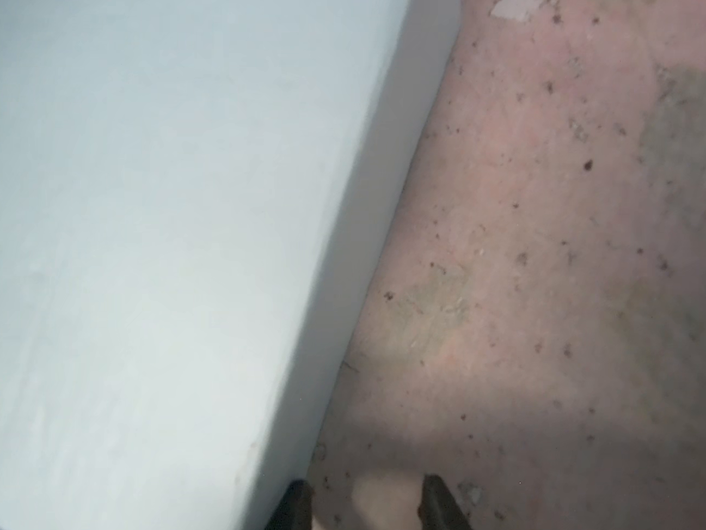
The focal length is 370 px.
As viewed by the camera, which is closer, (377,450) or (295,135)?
(295,135)

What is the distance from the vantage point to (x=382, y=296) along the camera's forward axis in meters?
0.104

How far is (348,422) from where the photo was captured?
10.1cm

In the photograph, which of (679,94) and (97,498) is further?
(679,94)

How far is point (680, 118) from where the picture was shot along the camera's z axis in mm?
96

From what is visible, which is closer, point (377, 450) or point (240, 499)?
point (240, 499)

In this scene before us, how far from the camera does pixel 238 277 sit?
7.2 cm

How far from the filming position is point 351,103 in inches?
2.88

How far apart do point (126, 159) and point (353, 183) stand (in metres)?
0.050

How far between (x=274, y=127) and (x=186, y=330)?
1.63 inches

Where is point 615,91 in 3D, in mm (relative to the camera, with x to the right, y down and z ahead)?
(71, -43, 100)

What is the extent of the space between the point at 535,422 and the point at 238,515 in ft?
0.241

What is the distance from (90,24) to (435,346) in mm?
109

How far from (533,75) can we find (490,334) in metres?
0.069

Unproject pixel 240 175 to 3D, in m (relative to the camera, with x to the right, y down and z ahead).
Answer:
(-0.022, -0.017, 0.076)

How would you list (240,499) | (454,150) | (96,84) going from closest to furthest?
(240,499) → (96,84) → (454,150)

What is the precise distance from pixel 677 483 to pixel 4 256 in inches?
6.44

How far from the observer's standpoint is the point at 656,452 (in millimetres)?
86

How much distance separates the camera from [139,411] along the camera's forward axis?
7.1cm

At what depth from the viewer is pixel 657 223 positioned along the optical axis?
9.4cm

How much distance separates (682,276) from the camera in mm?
91

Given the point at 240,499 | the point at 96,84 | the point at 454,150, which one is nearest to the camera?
the point at 240,499

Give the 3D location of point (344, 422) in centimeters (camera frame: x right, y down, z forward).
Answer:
(-0.2, 4.2, 10.1)
